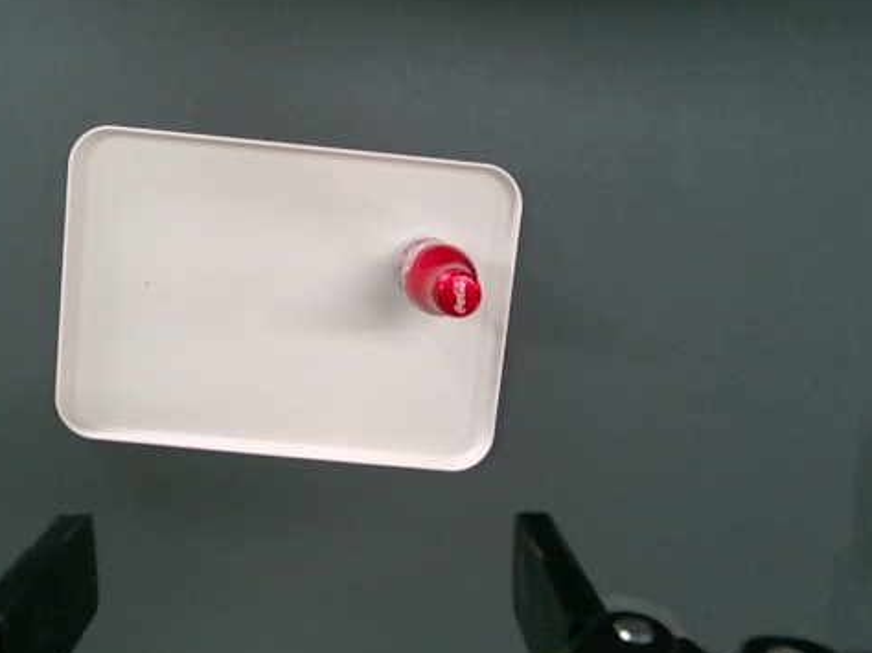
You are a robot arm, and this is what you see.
width of the red cap at (x=457, y=289)?
A: 3.1 cm
B: 1.4 cm
Answer: A
Say the depth of the red cap at (x=457, y=289).
A: 21.0 cm
B: 45.3 cm
C: 97.5 cm
Answer: B
